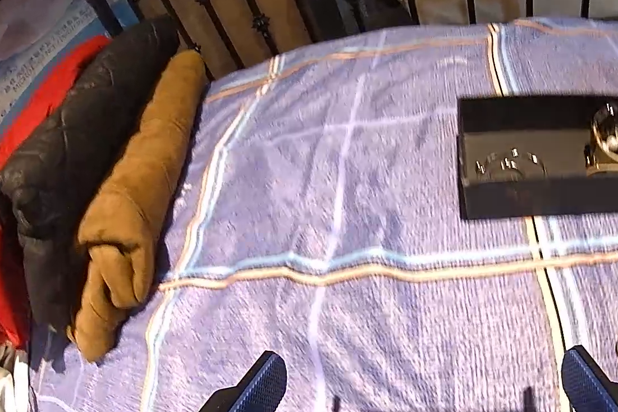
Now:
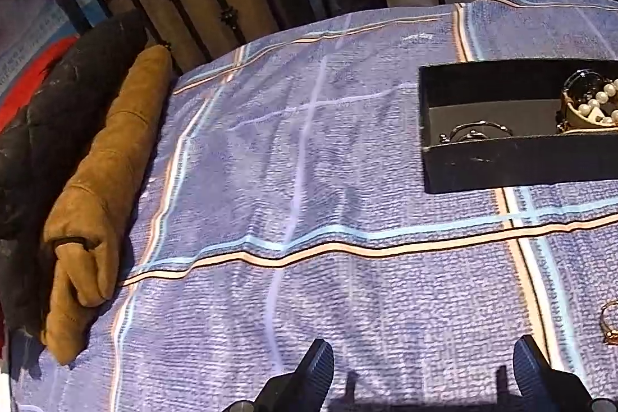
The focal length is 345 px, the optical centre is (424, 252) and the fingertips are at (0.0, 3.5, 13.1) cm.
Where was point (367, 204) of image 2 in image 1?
[407, 229]
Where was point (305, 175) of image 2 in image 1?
[346, 196]
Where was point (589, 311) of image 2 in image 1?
[607, 338]
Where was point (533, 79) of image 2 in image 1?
[564, 112]
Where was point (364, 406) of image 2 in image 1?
out of view
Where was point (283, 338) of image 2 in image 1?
[327, 353]
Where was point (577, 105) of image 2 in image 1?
[605, 140]
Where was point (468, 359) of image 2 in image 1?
[496, 379]
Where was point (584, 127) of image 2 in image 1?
[611, 163]
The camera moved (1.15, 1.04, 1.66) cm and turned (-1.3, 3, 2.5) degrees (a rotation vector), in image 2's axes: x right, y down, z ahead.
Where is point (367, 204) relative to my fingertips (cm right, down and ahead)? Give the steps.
Match in image 1: (407, 229)
Lens distortion: small
With the camera's turn undone = (407, 229) rotated by (1.3, -3, -2.5) degrees = (388, 222)
Shift in x = 388 − 367 = 21 px
Pixels from centre = 388 − 424 = -36 px
Depth = (focal length × move right − pixels from centre × move ahead) ÷ shift = (345 × 1.15 − (-36) × 1.66) ÷ 21 = (396.75 − (-59.76)) ÷ 21 = 456.51 ÷ 21 = 21.7 cm
Right of the camera = (x − centre x) × depth ÷ focal length = (367 − 424) × 21.7 ÷ 345 = -3.6 cm
Down from the camera = (y − centre y) × depth ÷ focal length = (204 − 252) × 21.7 ÷ 345 = -3.0 cm
Offset = (right, down, depth) − fingertips = (-3.6, -3.0, 21.7) − (0.0, 3.5, 13.1) = (-3.6, -6.5, 8.6) cm
Between the fingers? no
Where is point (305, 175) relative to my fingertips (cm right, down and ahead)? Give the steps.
Match in image 1: (346, 196)
Lens distortion: too large to triangulate
Estimated depth ≈ 24.1 cm
Right of the camera ≈ -8.8 cm
Down from the camera ≈ -5.6 cm
Offset = (right, down, depth) − fingertips = (-8.8, -5.6, 24.1) − (0.0, 3.5, 13.1) = (-8.8, -9.1, 11.0) cm
Between the fingers? no
